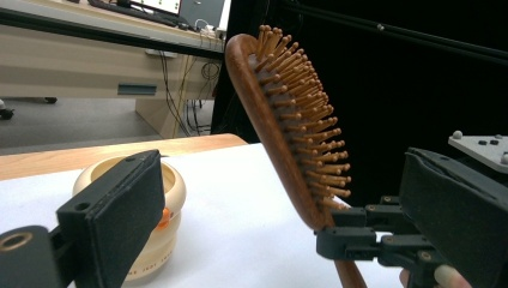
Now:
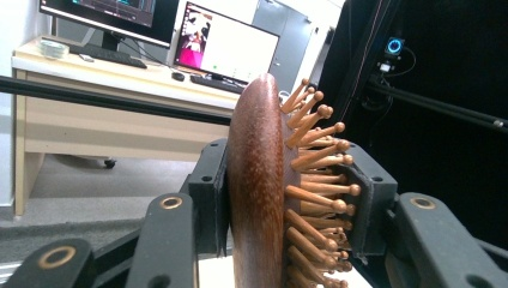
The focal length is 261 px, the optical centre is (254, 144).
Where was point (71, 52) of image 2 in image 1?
out of view
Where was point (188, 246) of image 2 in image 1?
on the gripper
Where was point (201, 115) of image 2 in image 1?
[105, 35]
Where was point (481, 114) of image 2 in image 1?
[369, 21]
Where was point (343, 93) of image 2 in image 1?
[257, 12]
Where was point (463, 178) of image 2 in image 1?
[358, 81]
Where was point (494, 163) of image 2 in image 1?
[378, 64]
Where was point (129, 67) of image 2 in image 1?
out of view
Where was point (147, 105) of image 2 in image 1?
[31, 18]
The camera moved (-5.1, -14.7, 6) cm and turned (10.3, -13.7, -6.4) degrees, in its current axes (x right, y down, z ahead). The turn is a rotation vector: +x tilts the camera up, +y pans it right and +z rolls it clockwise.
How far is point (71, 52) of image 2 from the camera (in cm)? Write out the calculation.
Match in image 1: out of view, so can't triangulate
Depth ≈ 116.0 cm
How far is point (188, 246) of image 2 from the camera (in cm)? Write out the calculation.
Match in image 1: it moves with the camera, so can't triangulate
Depth ≈ 5.6 cm
